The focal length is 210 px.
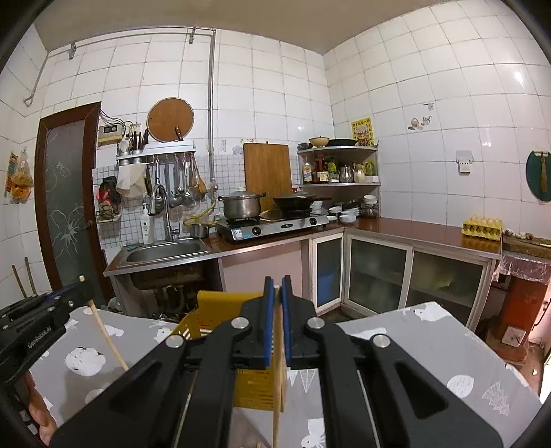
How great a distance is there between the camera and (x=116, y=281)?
0.793 m

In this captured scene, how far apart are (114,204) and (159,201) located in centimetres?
34.4

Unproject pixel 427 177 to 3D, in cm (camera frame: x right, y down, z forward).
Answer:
(120.3, -38.8, 135.0)

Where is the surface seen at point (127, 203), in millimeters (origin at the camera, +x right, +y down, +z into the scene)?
(-1070, -168, 1256)

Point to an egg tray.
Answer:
(482, 228)

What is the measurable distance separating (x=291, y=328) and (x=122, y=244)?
164.5 cm

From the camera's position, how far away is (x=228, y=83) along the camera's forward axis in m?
1.500

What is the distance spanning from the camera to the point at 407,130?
140.5cm

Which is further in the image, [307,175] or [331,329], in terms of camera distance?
[307,175]

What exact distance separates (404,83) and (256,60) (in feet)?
4.544

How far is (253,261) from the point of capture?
3.977 feet

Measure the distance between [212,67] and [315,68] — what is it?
4.004ft

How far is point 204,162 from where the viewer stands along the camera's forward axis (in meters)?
1.505

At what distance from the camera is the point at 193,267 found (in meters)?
1.085

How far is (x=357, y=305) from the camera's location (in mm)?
1473

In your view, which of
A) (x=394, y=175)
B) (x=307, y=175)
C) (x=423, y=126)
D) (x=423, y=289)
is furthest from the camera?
(x=307, y=175)

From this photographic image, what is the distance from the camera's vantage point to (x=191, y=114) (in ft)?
4.533

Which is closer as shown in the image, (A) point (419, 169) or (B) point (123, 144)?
(B) point (123, 144)
